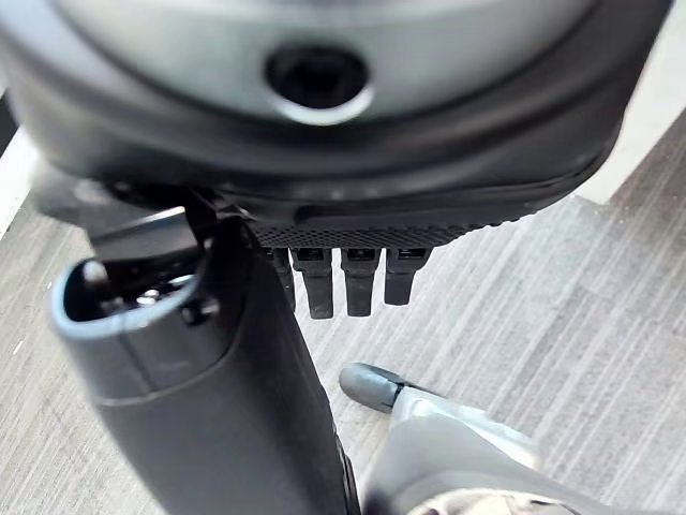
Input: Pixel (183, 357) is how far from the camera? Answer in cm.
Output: ~5.0cm
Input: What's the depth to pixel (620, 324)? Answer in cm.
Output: ~52.4cm
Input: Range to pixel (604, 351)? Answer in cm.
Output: ~52.4cm
